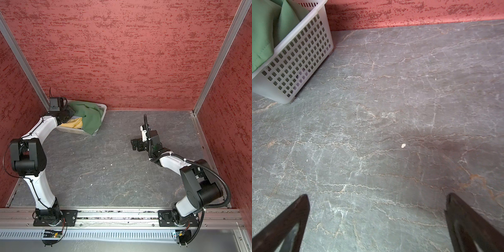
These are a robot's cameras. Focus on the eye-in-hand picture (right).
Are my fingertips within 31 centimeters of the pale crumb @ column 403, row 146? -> yep
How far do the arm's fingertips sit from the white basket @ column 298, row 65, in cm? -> 31.4 centimeters
